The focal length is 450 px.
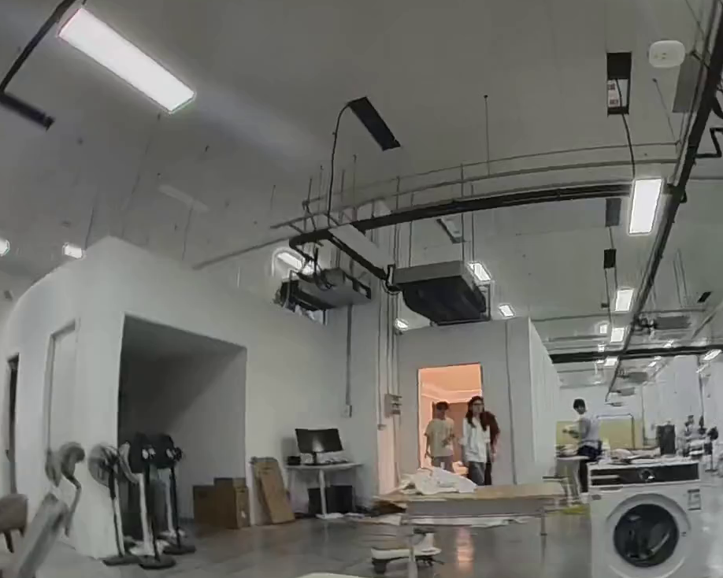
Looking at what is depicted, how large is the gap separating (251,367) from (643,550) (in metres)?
5.268

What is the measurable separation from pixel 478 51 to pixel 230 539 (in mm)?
6181

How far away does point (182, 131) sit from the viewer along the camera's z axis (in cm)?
647.7

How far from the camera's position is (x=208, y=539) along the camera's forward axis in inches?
172.93

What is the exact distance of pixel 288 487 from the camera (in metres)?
5.962

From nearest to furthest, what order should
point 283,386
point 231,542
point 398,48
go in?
point 231,542 → point 398,48 → point 283,386

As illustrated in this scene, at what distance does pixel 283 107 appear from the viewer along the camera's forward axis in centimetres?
610.1

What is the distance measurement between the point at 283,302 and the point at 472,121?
12.948 feet

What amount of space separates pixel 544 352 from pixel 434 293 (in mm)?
2734

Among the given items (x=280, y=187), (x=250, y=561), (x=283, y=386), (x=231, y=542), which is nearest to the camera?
(x=250, y=561)

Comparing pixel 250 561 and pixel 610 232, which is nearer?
pixel 250 561

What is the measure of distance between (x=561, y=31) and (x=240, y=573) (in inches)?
243.55

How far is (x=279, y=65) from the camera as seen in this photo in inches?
211.41

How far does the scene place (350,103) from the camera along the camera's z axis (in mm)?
5977

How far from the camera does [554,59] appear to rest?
4.751 meters

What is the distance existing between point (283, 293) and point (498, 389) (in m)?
3.844

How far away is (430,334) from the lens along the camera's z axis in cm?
784.7

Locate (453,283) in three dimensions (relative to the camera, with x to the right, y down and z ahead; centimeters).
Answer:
(131.1, -9.8, 644.2)

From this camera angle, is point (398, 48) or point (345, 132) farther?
point (345, 132)

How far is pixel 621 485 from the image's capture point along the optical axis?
1755 millimetres

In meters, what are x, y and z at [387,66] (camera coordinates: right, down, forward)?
(0.128, -2.781, 5.312)

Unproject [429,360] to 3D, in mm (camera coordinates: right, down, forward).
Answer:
(1179, 1238, 7702)

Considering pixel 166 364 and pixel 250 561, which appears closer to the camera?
pixel 250 561
